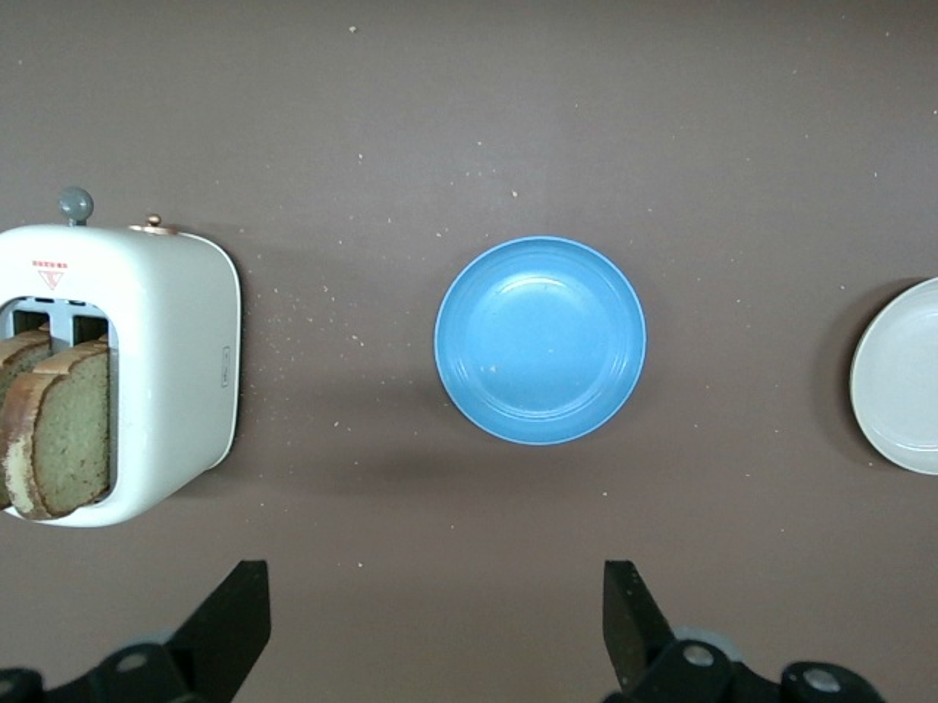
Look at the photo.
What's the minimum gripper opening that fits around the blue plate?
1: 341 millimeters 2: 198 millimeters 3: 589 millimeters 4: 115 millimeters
2: 198 millimeters
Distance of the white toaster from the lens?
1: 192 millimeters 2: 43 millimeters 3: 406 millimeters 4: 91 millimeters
3: 406 millimeters
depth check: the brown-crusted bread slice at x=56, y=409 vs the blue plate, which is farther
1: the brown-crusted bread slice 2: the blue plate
2: the blue plate
